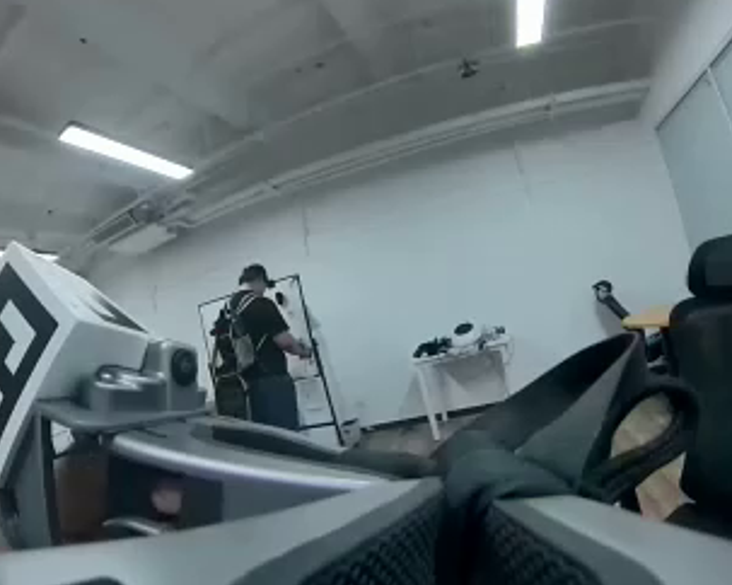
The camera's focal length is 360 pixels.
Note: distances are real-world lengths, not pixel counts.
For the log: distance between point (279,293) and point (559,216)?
about 2.62 meters
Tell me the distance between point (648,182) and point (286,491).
about 3.81 meters
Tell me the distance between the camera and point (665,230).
about 2.59 meters
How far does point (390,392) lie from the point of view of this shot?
about 3.64 meters
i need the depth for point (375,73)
about 3.41 meters
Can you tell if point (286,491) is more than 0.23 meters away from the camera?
no
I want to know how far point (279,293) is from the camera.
about 3.18 meters
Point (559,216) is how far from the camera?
about 3.01 meters
